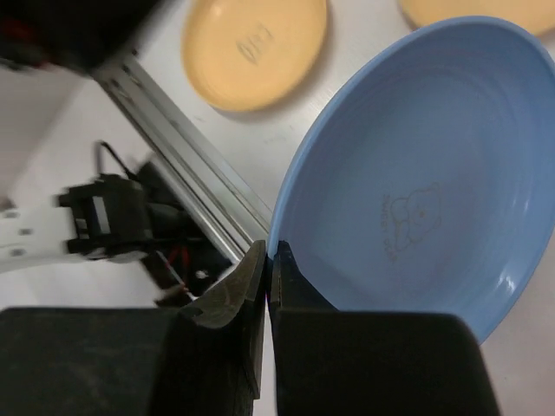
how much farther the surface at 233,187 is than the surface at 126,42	29.0 cm
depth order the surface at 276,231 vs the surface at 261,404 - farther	the surface at 276,231
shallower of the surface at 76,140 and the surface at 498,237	the surface at 498,237
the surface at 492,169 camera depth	19.3 cm
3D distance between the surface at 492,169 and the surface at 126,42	20.0 cm
